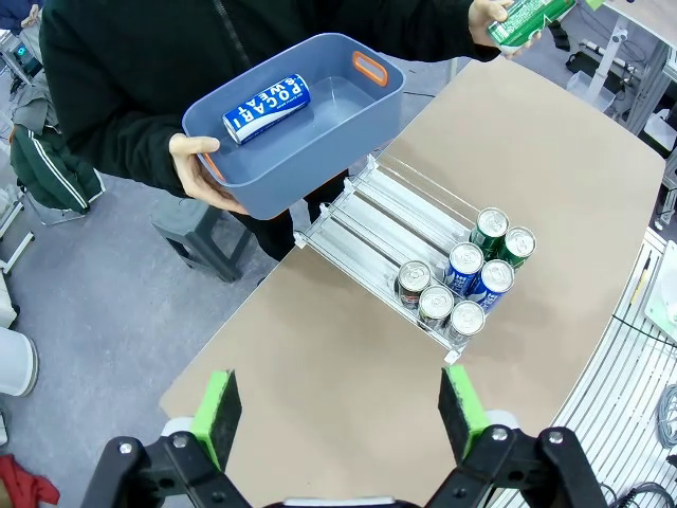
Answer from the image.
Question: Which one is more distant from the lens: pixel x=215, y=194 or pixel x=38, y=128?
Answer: pixel x=38, y=128

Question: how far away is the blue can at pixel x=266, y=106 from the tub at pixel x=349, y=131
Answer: about 14.5cm

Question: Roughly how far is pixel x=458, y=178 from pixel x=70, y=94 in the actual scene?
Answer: about 74.8cm

